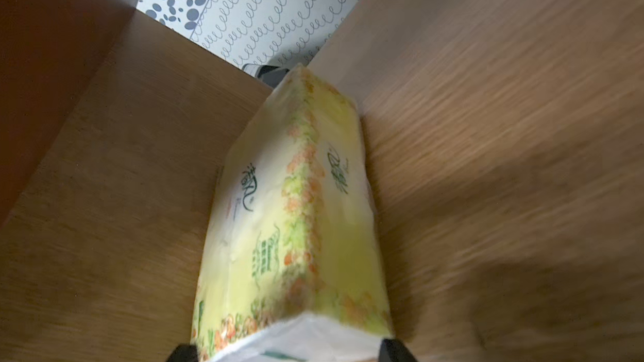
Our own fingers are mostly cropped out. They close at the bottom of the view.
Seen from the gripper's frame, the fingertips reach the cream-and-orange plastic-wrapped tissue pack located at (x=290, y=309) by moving 0.1cm to the right, 0.3cm up and 1.4cm forward.
